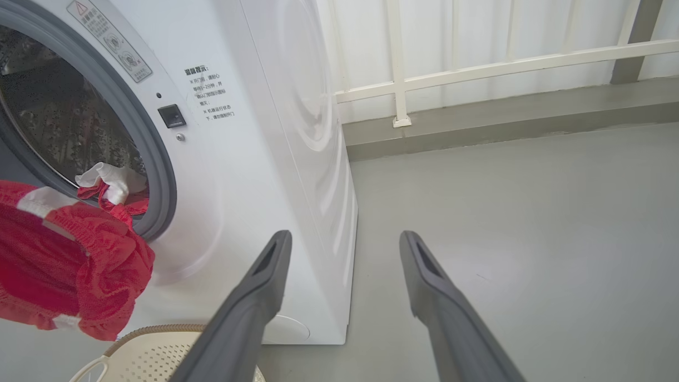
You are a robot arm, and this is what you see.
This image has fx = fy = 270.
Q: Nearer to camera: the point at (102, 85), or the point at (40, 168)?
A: the point at (102, 85)
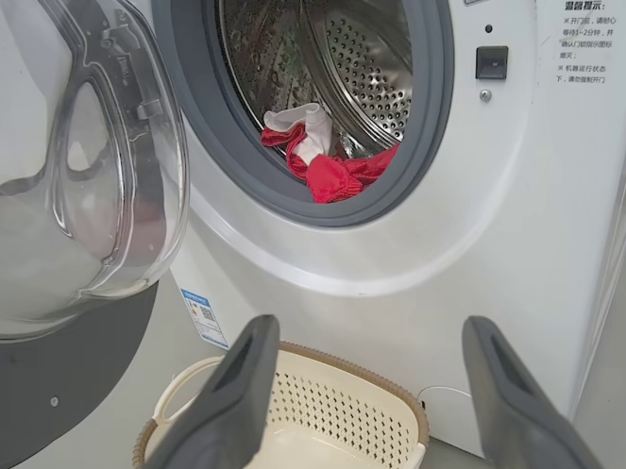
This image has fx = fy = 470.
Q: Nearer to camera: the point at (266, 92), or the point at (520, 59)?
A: the point at (520, 59)
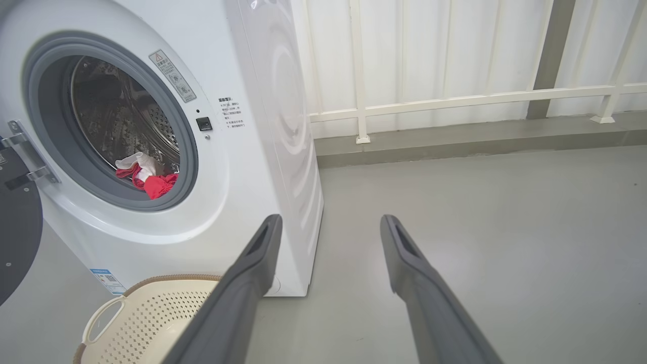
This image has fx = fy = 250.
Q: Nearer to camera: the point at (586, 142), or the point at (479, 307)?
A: the point at (479, 307)
